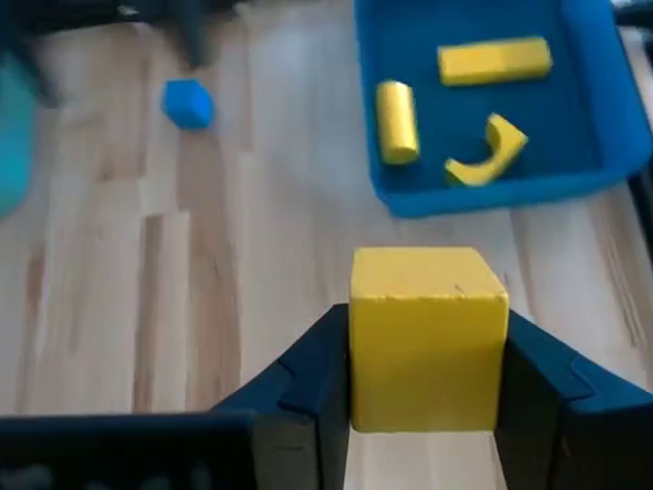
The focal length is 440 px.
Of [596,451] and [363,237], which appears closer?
[596,451]

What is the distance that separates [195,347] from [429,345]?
0.313m

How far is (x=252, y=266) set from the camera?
372mm

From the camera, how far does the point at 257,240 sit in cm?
37.7

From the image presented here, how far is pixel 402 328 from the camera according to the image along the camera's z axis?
0.265 feet

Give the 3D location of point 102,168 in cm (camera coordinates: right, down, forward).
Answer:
(-20.5, -7.1, 42.9)

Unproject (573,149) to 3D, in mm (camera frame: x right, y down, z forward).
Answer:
(202, -78, 341)

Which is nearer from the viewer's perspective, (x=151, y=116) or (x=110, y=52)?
(x=151, y=116)

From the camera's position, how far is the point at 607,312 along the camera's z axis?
0.304 m

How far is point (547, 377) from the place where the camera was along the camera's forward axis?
64 millimetres

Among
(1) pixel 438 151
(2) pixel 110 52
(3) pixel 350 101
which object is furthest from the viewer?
(2) pixel 110 52

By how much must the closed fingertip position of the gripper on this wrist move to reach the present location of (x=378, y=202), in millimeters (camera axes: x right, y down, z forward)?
(23, -54, 258)

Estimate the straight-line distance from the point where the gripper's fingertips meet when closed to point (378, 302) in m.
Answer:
0.031

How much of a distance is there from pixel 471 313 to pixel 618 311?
0.295 m

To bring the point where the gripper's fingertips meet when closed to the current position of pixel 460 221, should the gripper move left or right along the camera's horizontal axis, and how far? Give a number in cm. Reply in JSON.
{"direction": "right", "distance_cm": 8.6}

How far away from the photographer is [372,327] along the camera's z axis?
8.1cm

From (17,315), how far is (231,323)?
193 millimetres

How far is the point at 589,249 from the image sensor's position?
0.319 m

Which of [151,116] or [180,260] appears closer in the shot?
[180,260]

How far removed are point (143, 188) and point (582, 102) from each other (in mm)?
389

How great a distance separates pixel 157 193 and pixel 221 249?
0.277ft

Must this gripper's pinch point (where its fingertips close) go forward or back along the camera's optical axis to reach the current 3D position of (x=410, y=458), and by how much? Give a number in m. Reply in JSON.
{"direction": "forward", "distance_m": 0.199}

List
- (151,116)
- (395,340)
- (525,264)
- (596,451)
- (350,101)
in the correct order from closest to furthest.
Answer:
(596,451), (395,340), (525,264), (350,101), (151,116)

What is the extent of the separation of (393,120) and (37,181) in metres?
0.337

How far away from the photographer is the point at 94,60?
469 mm

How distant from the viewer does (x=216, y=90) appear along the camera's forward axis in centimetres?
42.9

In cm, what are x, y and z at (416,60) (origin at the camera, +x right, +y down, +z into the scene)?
(8.3, -16.8, 39.5)
